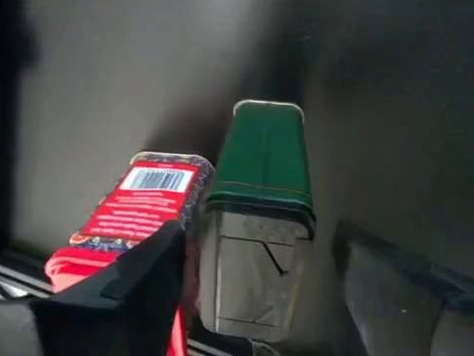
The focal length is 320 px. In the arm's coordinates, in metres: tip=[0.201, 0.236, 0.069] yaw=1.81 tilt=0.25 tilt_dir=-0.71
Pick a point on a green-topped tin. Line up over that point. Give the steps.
Green-topped tin: at (261, 218)
Spot straight below the gripper: (257, 236)
Offset right in the image ≈ 0.002 m
Offset up in the image ≈ 0.018 m
Image right, in the arm's axes = (cos(yaw), sin(yaw)) = (cos(1.81), sin(1.81)) = (-0.237, 0.972)
Image up, in the arm's axes = (-sin(yaw), cos(yaw)) = (-0.972, -0.237)
Move = offset right * image right + offset up * image up = 0.002 * (-0.237, 0.972) + 0.018 * (-0.972, -0.237) = (-0.018, -0.002) m
New position = tip + move = (0.201, 0.236) + (-0.018, -0.002) = (0.183, 0.234) m
Distance to move = sqrt((-0.018)^2 + (-0.002)^2) = 0.018 m
Lined up already (within 0.02 m)? 0.018 < 0.02, so yes
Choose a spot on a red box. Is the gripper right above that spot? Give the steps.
Red box: at (141, 202)
Spot straight below the gripper: (257, 236)
Offset right in the image ≈ -0.054 m
Offset up in the image ≈ -0.007 m (measured parallel to the ground, though from here the point appears above the landing spot)
Image right, in the arm's axes = (cos(yaw), sin(yaw)) = (cos(1.81), sin(1.81)) = (-0.237, 0.972)
Image up, in the arm's axes = (-sin(yaw), cos(yaw)) = (-0.972, -0.237)
Move = offset right * image right + offset up * image up = -0.054 * (-0.237, 0.972) + (-0.007) * (-0.972, -0.237) = (0.020, -0.051) m
New position = tip + move = (0.201, 0.236) + (0.020, -0.051) = (0.221, 0.185) m
Distance to move = sqrt(0.020^2 + (-0.051)^2) = 0.055 m
Lined up (within 0.02 m)? 0.055 >= 0.02, so no
